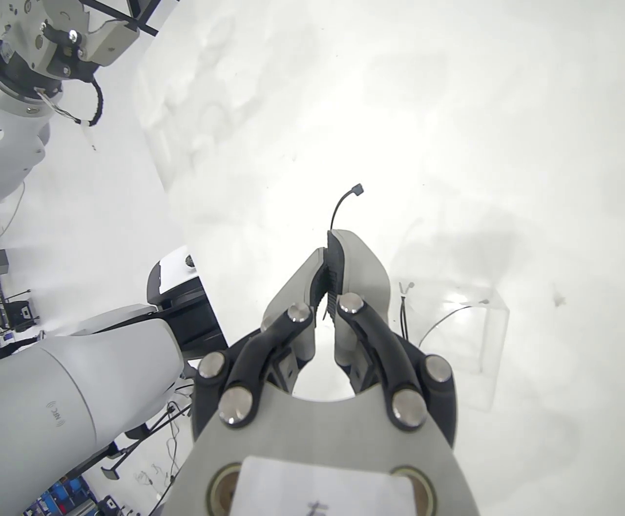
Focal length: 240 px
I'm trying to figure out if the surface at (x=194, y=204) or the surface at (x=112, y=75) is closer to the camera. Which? The surface at (x=194, y=204)
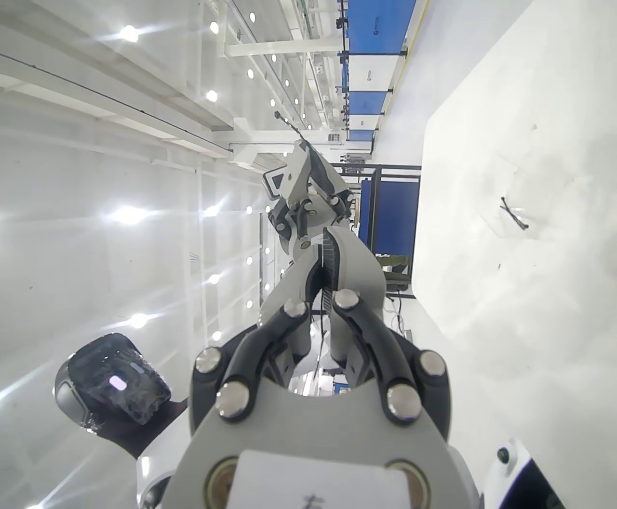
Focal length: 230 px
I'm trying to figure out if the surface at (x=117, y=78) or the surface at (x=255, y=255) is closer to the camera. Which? The surface at (x=117, y=78)
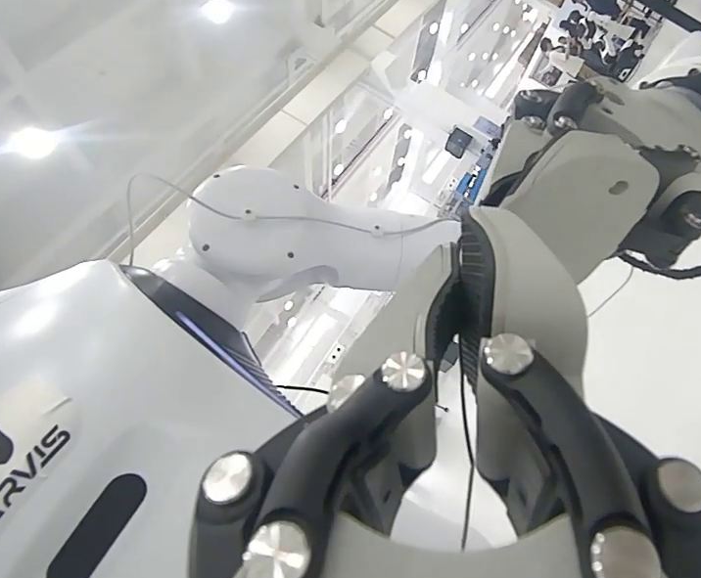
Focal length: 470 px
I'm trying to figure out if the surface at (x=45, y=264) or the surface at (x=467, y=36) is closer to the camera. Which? The surface at (x=45, y=264)
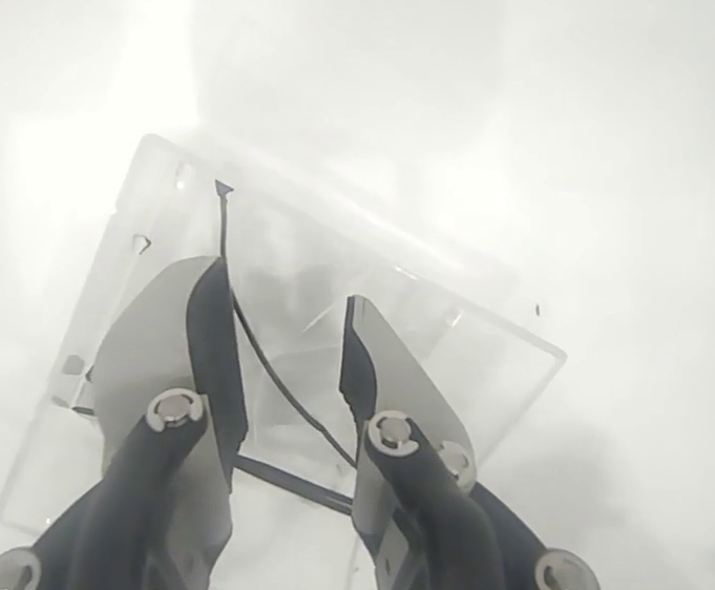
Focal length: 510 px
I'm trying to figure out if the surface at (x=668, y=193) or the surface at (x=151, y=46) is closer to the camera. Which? The surface at (x=151, y=46)
